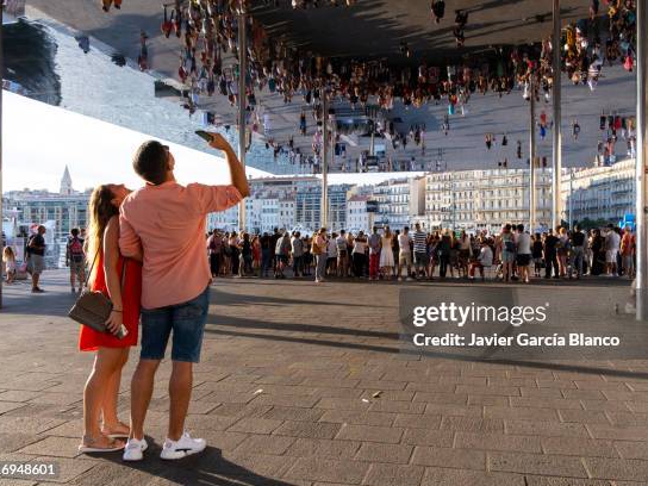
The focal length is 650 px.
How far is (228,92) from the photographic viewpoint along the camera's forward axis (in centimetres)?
1925

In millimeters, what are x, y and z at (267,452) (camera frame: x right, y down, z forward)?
(-292, 1079, 3382)

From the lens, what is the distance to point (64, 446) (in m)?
3.48

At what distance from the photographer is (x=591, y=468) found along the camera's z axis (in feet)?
10.2

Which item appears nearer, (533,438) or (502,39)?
(533,438)

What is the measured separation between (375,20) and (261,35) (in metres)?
2.84

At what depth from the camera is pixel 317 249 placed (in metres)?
16.9

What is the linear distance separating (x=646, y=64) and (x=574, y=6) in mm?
7671

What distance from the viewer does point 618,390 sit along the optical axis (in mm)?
4719

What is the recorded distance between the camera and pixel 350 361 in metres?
5.94

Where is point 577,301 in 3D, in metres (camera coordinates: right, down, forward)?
(2.80, 0.65, 7.20)

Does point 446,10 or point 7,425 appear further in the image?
point 446,10

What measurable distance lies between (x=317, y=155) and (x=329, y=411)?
31.2 meters

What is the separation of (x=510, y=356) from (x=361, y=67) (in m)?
14.9

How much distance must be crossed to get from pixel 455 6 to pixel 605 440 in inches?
515

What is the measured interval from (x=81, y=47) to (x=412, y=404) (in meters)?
15.9

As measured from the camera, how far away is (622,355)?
6.12m

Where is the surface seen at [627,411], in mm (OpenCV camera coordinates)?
(1929, 1073, 4136)

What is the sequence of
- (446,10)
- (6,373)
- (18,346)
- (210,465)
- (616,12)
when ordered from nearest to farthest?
(210,465), (6,373), (18,346), (616,12), (446,10)

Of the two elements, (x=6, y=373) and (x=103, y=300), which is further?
(x=6, y=373)

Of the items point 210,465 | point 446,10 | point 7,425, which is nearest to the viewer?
point 210,465

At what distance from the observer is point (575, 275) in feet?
58.9

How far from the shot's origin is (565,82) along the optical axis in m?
20.4
